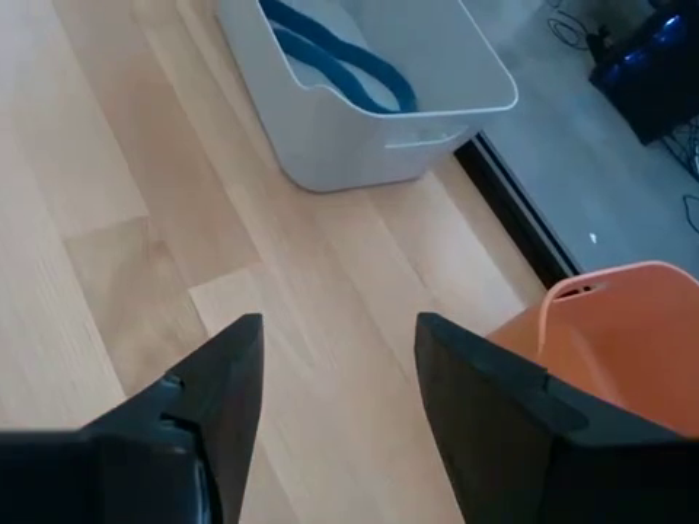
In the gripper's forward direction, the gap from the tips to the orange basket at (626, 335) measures 17.1 centimeters.
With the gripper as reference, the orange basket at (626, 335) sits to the right.
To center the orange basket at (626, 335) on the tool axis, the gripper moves 20.6 centimeters to the right and 9.6 centimeters down.
